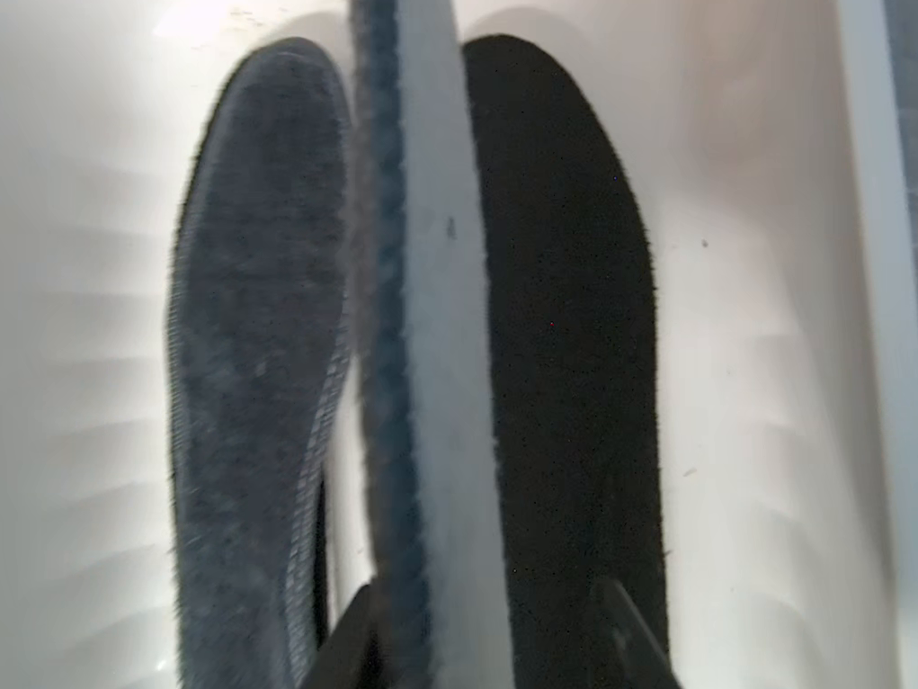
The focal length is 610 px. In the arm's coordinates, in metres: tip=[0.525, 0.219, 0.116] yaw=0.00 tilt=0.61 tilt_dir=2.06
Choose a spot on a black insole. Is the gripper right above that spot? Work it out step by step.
Black insole: at (564, 229)
Going straight down, the gripper lands at: (585, 480)
Error right in the image ≈ -0.005 m
Error up in the image ≈ 0.069 m
Image right, in the arm's axes = (cos(yaw), sin(yaw)) = (cos(0.00), sin(0.00)) = (1.000, 0.000)
Image up, in the arm's axes = (-sin(yaw), cos(yaw)) = (0.000, 1.000)
Move = error right × image right + error up × image up = -0.005 × (1.000, 0.000) + 0.069 × (0.000, 1.000) = (-0.005, 0.069) m
Target = tip + move = (0.525, 0.219) + (-0.005, 0.069) = (0.520, 0.288) m
Distance to move = √((-0.005)² + 0.069²) = 0.069 m
Lined up (within 0.02 m)? 0.069 ≥ 0.02, so no
